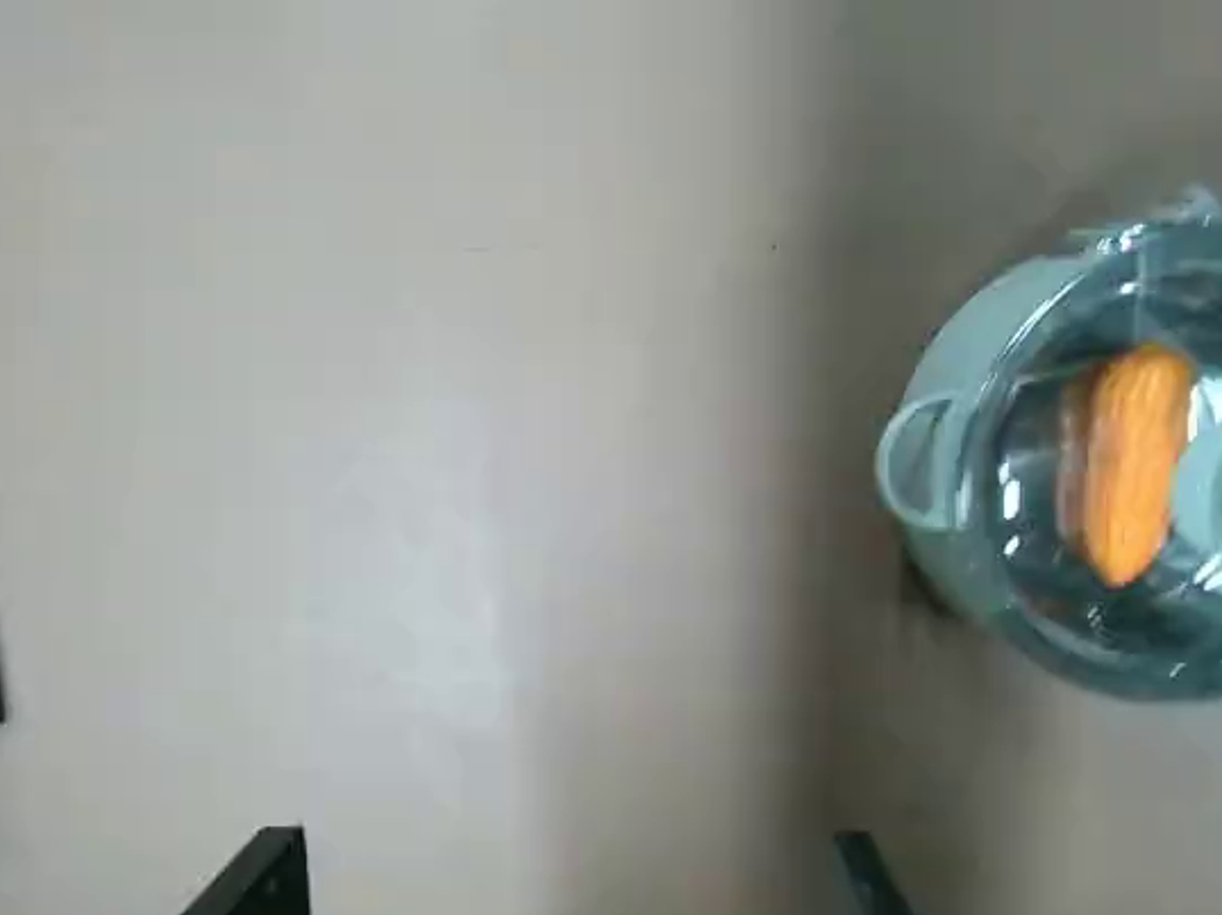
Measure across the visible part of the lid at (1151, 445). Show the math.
Actual size ≈ 24.4 cm
Endpoints: (1151, 232), (1151, 698)
Size in pixels = 698 - 232 = 466 px
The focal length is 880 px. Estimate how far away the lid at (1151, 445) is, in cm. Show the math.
Distance = focal length · actual size / size in pixels = 880 · 24.4 / 466 = 46.1 cm
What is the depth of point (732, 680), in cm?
61.4
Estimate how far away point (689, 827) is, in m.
0.638
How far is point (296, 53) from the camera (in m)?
0.538
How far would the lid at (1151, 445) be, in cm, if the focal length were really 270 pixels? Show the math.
Distance = focal length · actual size / size in pixels = 270 · 24.4 / 466 = 14.1 cm
